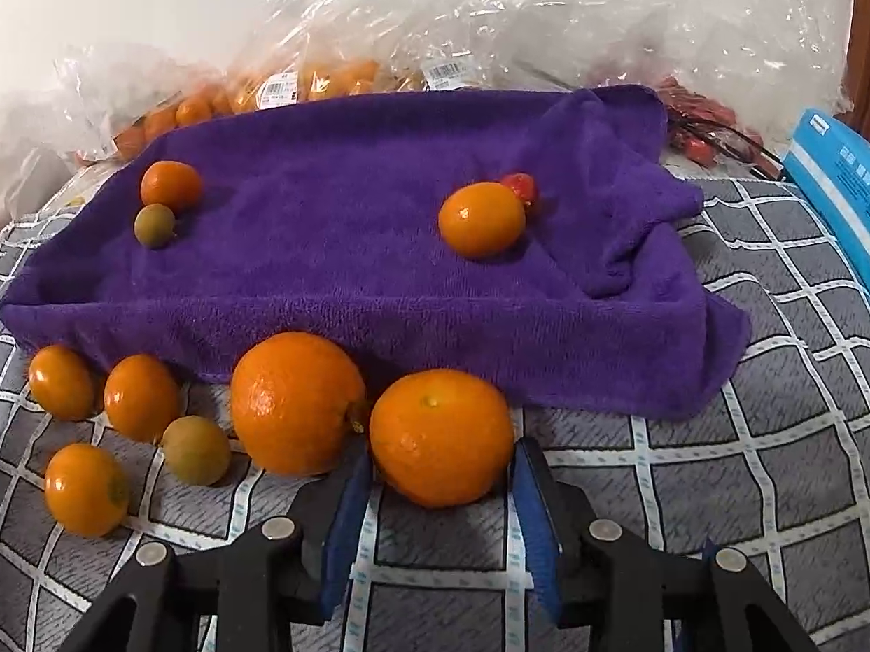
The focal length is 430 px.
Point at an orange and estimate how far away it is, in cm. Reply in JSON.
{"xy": [480, 217], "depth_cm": 16.7}
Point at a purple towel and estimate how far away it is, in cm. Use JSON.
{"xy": [328, 241], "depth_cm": 20.0}
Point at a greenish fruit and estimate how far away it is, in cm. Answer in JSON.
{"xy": [195, 450], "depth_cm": 11.6}
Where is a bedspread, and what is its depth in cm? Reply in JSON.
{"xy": [782, 394], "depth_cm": 12.5}
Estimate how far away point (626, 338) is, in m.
0.120
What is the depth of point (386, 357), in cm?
13.2
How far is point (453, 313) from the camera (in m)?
0.122
